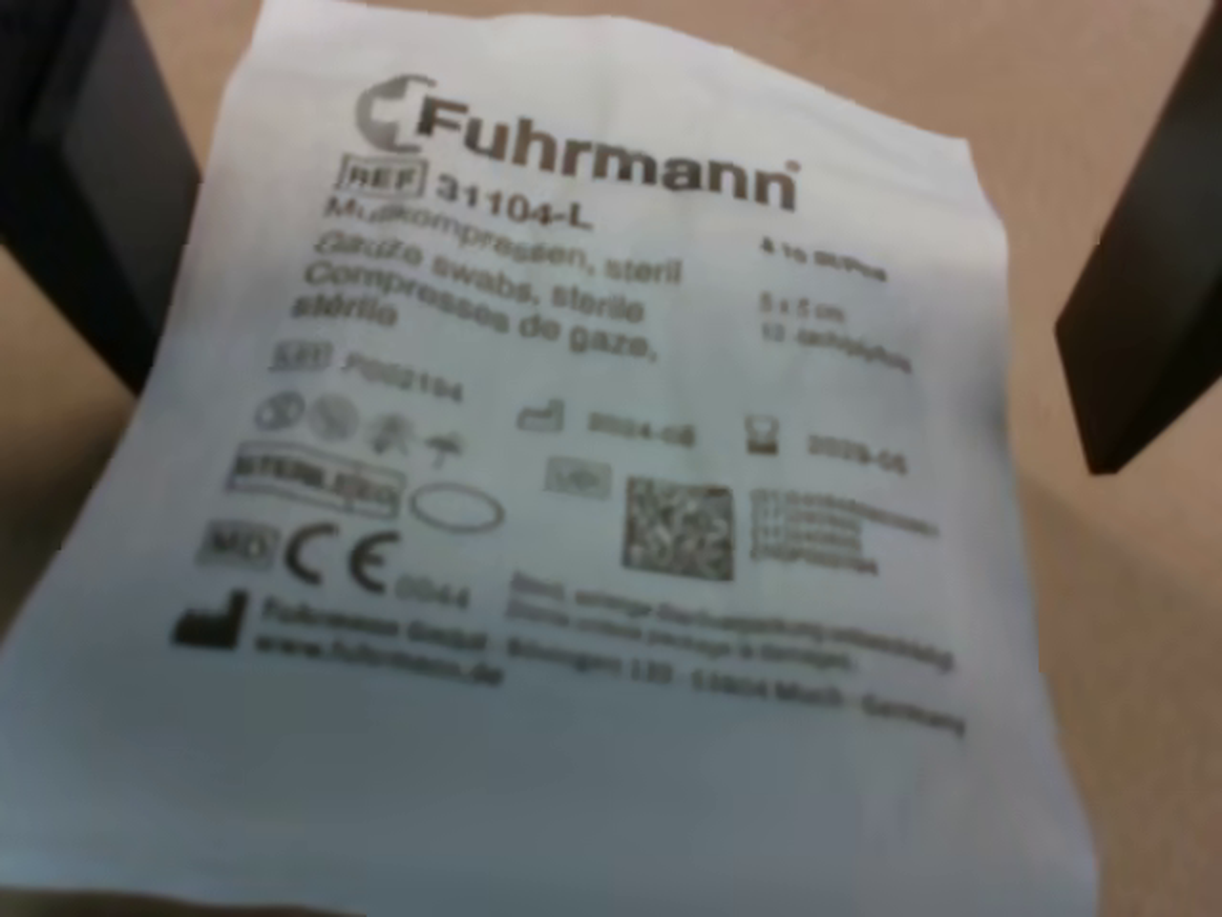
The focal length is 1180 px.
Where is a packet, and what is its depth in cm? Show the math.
Pixel: (545, 549)
Edges: (115, 455), (1009, 463)
Size in the image = √((1009 - 115)² + (463 - 455)²) = 894 px
True size ≈ 6.9 cm
Depth = focal length · true size / size in the image = 1180 · 6.9 / 894 = 9.1 cm
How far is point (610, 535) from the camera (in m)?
0.085
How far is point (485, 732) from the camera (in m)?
0.075
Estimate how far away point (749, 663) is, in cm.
8.1
